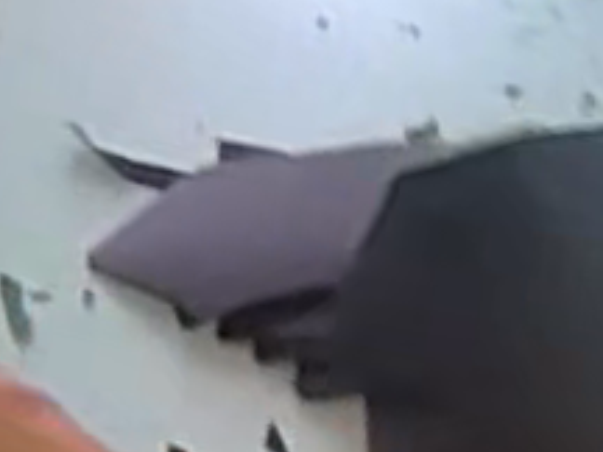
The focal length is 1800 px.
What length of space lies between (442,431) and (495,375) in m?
0.025

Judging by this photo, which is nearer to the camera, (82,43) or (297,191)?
(297,191)

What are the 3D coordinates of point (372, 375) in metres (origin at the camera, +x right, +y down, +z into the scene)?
(0.024, 0.050, 0.608)

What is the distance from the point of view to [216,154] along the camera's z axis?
68.7 centimetres

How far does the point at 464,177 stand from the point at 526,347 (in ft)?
0.207

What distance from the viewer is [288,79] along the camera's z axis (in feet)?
2.329

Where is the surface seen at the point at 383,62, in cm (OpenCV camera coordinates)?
(3.3, -6.5, 71.6)

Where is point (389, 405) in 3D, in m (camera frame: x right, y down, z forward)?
(0.029, 0.060, 0.604)

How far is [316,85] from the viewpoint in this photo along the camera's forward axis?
2.315 ft

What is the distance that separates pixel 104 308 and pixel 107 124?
8.4 cm

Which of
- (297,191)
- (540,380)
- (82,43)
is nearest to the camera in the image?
(540,380)

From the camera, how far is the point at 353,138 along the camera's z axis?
2.243ft

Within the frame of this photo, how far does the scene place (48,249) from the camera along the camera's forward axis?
66.8 cm

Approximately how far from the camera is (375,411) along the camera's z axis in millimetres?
605

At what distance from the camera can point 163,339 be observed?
64.0cm

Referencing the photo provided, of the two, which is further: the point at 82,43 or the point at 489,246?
the point at 82,43

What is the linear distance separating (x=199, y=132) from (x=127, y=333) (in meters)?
0.091

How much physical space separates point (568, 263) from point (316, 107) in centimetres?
13.9

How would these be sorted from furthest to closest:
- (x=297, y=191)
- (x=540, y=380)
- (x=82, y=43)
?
(x=82, y=43) > (x=297, y=191) > (x=540, y=380)

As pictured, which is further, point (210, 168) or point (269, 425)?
point (210, 168)

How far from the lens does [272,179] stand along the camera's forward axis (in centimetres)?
67.3

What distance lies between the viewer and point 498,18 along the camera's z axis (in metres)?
0.729

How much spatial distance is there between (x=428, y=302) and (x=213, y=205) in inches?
4.08
